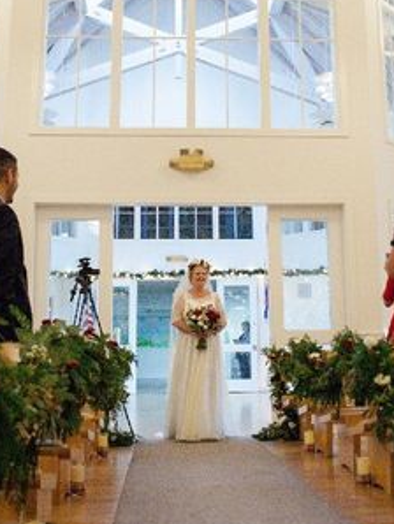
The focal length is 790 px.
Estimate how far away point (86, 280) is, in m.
6.512
